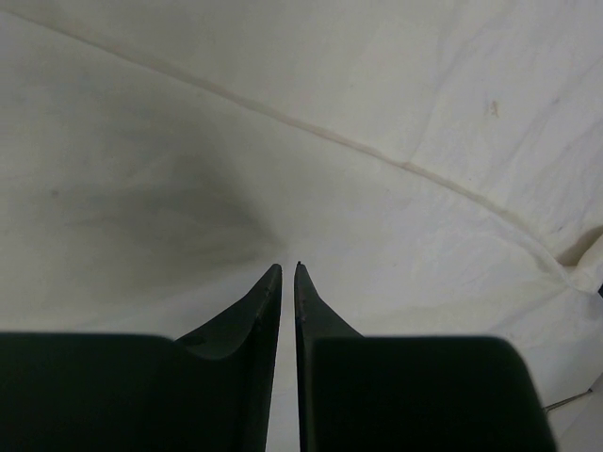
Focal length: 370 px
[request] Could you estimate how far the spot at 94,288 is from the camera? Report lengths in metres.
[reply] around 0.133 metres
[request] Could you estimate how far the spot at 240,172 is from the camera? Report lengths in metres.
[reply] around 0.136 metres
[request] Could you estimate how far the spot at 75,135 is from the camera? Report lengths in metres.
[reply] around 0.107 metres
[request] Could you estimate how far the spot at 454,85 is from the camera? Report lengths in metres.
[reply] around 0.169 metres
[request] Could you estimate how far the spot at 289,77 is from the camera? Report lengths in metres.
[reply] around 0.131 metres
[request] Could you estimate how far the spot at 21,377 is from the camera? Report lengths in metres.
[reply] around 0.032 metres
